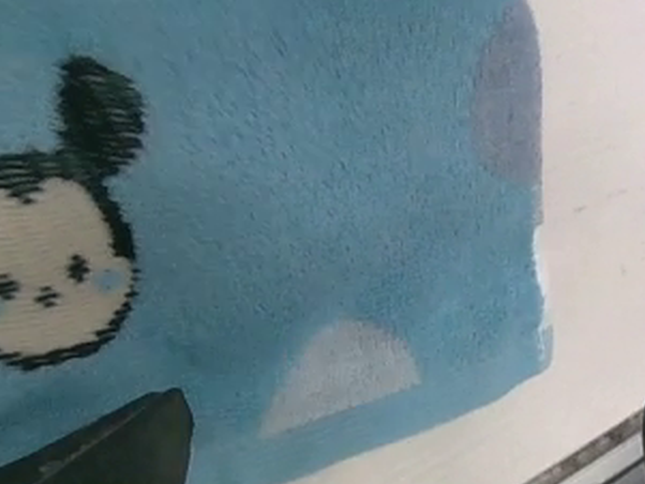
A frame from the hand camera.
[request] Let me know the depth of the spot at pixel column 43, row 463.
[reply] 0.11 metres.
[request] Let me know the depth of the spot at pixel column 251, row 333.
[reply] 0.19 metres.
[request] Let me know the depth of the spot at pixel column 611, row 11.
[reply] 0.22 metres.
